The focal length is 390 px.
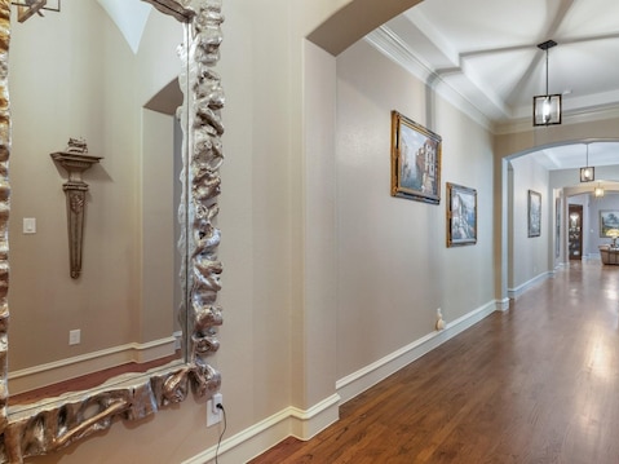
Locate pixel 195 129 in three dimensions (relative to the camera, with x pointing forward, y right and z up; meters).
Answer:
(1.87, -0.53, 0.48)

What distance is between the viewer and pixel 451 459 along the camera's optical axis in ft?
6.78

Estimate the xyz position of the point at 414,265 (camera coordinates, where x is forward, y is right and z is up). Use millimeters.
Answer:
(3757, 1015, -324)

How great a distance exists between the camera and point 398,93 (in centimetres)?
354

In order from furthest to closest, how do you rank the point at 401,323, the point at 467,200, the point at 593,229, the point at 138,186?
the point at 593,229
the point at 467,200
the point at 401,323
the point at 138,186

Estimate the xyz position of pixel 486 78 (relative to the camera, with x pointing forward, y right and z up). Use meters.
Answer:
(4.38, 2.01, 1.74)

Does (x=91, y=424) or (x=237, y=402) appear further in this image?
(x=237, y=402)

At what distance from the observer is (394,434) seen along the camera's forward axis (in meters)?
2.33

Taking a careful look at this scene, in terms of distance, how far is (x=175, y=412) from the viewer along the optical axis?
1.80 m

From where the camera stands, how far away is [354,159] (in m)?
2.97

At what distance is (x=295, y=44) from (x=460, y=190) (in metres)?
3.11

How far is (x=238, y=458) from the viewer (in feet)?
6.69

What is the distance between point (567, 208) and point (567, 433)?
47.7ft

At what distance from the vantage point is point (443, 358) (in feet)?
12.2

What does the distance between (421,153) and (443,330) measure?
193 cm

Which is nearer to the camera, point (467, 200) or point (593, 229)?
point (467, 200)

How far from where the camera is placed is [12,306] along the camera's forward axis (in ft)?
4.54

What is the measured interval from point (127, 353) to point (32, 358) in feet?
1.16

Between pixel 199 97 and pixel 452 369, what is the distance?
3.01 metres

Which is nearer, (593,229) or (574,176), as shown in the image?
(574,176)

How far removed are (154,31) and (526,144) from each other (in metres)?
5.40

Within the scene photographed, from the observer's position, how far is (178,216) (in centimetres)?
188

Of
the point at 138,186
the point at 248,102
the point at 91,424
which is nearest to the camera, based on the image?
the point at 91,424
